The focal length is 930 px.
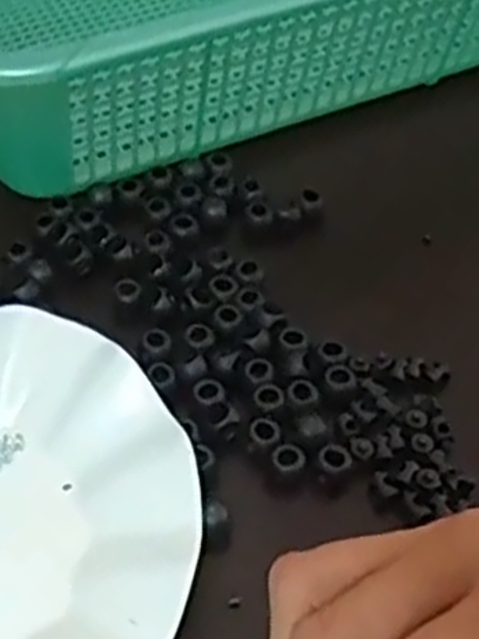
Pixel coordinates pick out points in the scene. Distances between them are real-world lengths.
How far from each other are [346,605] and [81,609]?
0.411 feet

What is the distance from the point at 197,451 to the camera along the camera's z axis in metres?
0.348

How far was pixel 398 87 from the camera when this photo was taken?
0.496m

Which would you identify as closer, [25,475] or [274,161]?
[25,475]

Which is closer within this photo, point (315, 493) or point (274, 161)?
point (315, 493)

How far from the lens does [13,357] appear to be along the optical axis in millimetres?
370

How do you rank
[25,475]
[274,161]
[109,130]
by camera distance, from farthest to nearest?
[274,161] > [109,130] > [25,475]

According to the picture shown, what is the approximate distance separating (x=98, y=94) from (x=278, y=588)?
23.8 cm

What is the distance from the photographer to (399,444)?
0.361 m

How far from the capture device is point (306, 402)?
37.0cm

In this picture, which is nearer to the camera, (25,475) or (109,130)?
(25,475)

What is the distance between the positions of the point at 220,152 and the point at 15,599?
0.778 feet

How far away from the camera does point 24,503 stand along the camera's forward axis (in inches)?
13.55

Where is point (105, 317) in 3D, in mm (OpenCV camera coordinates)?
(-56, -1, 391)

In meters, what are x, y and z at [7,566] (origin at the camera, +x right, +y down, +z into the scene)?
(-0.083, 0.088, 0.328)

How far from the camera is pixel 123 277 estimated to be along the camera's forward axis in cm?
40.8

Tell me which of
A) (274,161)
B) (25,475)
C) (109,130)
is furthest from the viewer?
(274,161)

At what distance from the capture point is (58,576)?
0.325 m

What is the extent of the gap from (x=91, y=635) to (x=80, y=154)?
8.50 inches

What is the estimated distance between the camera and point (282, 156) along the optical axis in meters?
0.464

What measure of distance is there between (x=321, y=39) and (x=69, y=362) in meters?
0.191

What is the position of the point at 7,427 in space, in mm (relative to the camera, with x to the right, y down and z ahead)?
(-90, 42, 360)
